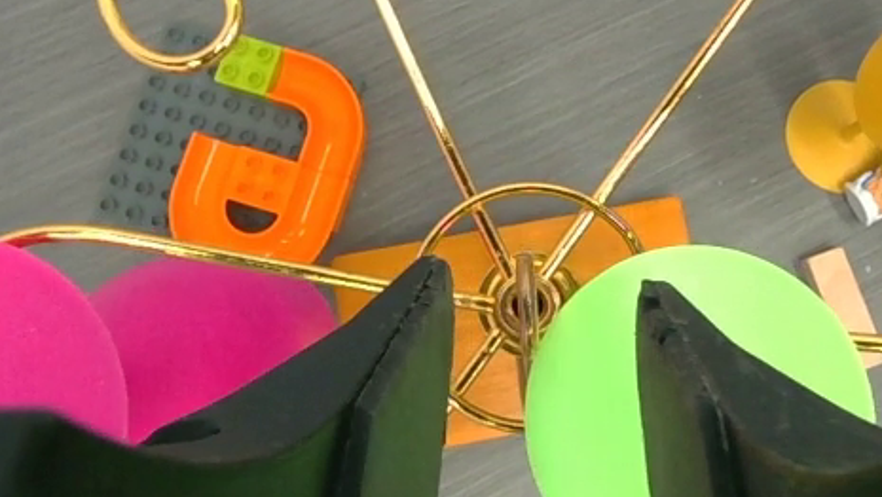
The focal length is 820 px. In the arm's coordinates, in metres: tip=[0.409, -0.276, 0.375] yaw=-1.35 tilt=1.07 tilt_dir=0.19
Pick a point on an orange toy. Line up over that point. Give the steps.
Orange toy: pixel (228, 175)
Spot straight below the gripper: (516, 335)
Gap right in the picture ≈ -0.170 m
Gap up in the picture ≈ 0.091 m
Picture right, in the arm's axes = (cos(yaw), sin(yaw)) = (cos(-1.35), sin(-1.35)) = (0.219, -0.976)
Picture up, in the arm's axes = (-sin(yaw), cos(yaw)) = (0.976, 0.219)
Move = gap right × picture right + gap up × picture up = -0.170 × (0.219, -0.976) + 0.091 × (0.976, 0.219) = (0.052, 0.186) m
New position = tip + move = (0.409, -0.276) + (0.052, 0.186) = (0.461, -0.090) m
Length of the move = √(0.052² + 0.186²) = 0.193 m
Lined up already (within 0.02 m)? 0.193 ≥ 0.02, so no
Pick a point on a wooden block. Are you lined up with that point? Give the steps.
Wooden block: pixel (653, 215)
Spot straight below the gripper: (516, 335)
Gap right in the picture ≈ 0.083 m
Gap up in the picture ≈ 0.072 m
Picture right, in the arm's axes = (cos(yaw), sin(yaw)) = (cos(-1.35), sin(-1.35)) = (0.219, -0.976)
Picture up, in the arm's axes = (-sin(yaw), cos(yaw)) = (0.976, 0.219)
Move = gap right × picture right + gap up × picture up = 0.083 × (0.219, -0.976) + 0.072 × (0.976, 0.219) = (0.088, -0.065) m
New position = tip + move = (0.409, -0.276) + (0.088, -0.065) = (0.497, -0.341) m
Length of the move = √(0.088² + (-0.065)²) = 0.109 m
Lined up (within 0.02 m)? 0.109 ≥ 0.02, so no
